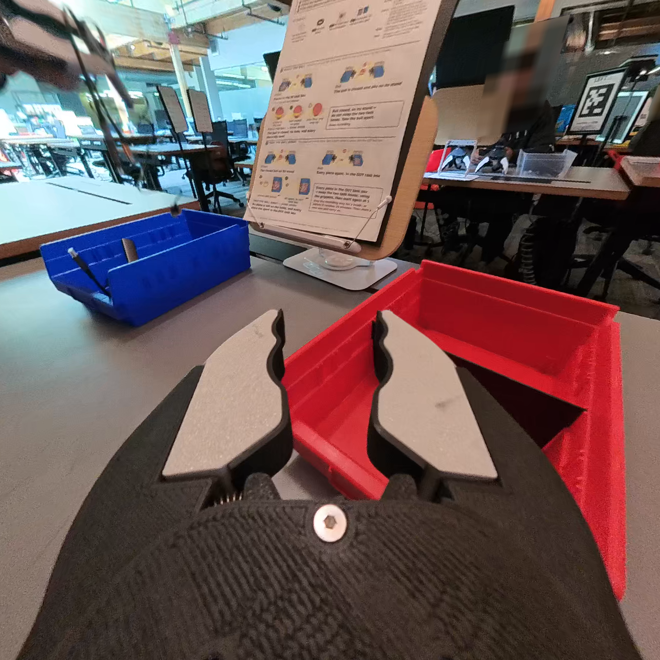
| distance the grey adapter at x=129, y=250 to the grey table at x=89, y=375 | 29.4 cm |
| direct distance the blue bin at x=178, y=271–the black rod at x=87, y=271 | 11.8 cm |
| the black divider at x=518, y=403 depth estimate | 24.9 cm |
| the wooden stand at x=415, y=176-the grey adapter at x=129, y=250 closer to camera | the wooden stand |
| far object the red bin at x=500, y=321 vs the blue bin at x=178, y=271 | the blue bin |
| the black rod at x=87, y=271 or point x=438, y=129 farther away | point x=438, y=129 |
